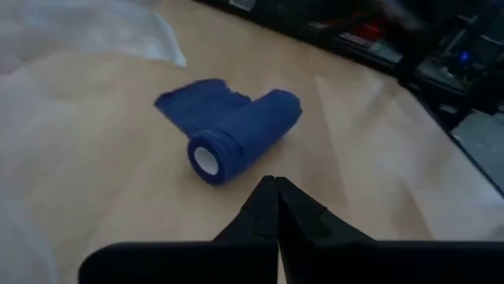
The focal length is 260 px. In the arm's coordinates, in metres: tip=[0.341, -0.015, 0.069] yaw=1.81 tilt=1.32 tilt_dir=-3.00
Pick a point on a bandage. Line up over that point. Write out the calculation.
Bandage: at (235, 135)
Spot straight below the gripper: (229, 271)
Gap right in the picture ≈ -0.014 m (measured in the arm's xy plane; from this camera angle, the point appears right of the landing spot)
Gap up in the picture ≈ 0.075 m
Picture right, in the arm's axes = (cos(yaw), sin(yaw)) = (cos(1.81), sin(1.81)) = (-0.237, 0.972)
Picture up, in the arm's axes = (-sin(yaw), cos(yaw)) = (-0.972, -0.237)
Move = gap right × picture right + gap up × picture up = -0.014 × (-0.237, 0.972) + 0.075 × (-0.972, -0.237) = (-0.070, -0.031) m
Goal = tip + move = (0.341, -0.015) + (-0.070, -0.031) = (0.271, -0.046) m
Distance to move = √((-0.070)² + (-0.031)²) = 0.077 m
Already lined up (within 0.02 m)? 0.077 ≥ 0.02, so no
